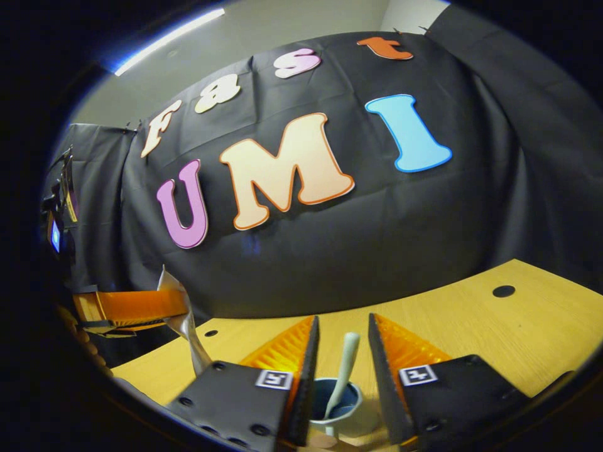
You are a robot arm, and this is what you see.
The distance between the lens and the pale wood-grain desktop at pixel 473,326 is 202 mm.
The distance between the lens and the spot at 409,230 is 458 mm.
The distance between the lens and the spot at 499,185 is 348 mm.
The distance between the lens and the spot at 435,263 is 435 mm.
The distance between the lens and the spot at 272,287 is 600 mm.
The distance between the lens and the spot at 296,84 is 565 mm.
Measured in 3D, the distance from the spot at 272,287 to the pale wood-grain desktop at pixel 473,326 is 544 mm.
